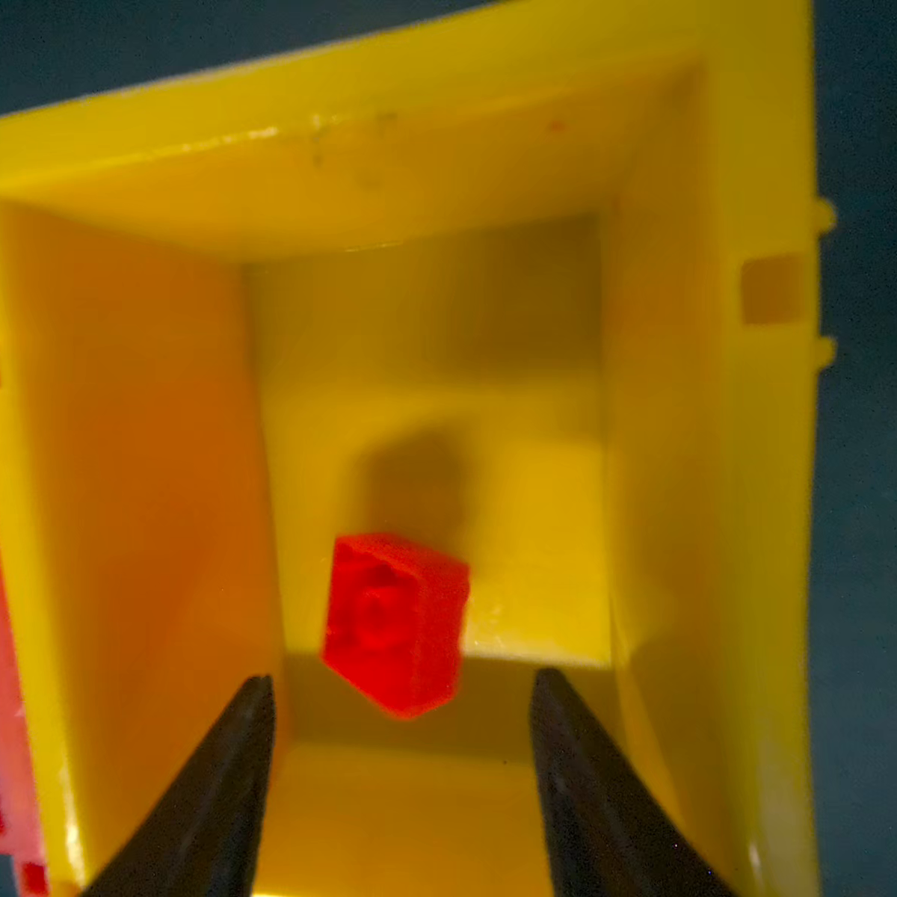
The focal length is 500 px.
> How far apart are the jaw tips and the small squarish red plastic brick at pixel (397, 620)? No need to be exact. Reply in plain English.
The small squarish red plastic brick at pixel (397, 620) lies roughly 3 cm from the fingertips.
